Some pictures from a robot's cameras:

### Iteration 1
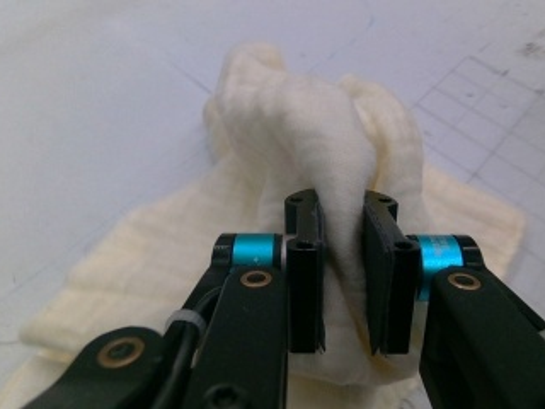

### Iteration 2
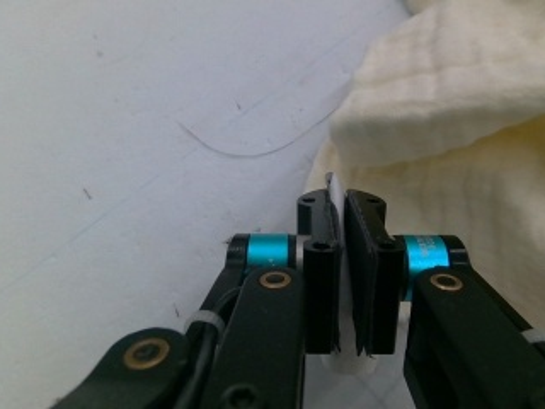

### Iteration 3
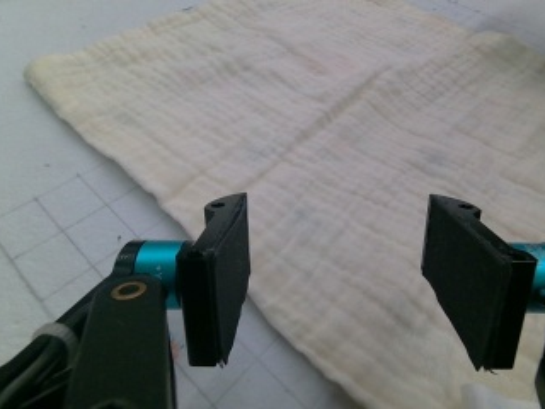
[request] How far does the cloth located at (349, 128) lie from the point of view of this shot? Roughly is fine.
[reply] roughly 212 mm
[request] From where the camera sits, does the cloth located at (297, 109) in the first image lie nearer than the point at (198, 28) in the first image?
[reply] yep
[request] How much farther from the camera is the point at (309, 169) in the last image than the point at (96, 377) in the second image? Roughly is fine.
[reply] 136 mm
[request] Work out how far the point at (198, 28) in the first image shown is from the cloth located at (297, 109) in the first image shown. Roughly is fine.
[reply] roughly 175 mm
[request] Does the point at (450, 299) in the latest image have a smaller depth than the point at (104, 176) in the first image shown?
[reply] yep
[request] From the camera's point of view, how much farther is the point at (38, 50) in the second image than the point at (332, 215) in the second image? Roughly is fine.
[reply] roughly 80 mm
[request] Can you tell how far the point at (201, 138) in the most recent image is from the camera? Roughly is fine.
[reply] roughly 200 mm
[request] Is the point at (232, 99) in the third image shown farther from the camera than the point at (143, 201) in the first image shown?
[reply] yep
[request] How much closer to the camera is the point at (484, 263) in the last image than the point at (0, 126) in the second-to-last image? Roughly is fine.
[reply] 85 mm
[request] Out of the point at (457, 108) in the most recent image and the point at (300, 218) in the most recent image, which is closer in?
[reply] the point at (300, 218) in the most recent image
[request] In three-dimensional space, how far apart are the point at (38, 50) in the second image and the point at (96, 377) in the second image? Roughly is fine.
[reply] roughly 173 mm
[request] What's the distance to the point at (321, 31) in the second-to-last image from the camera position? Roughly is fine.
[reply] roughly 169 mm
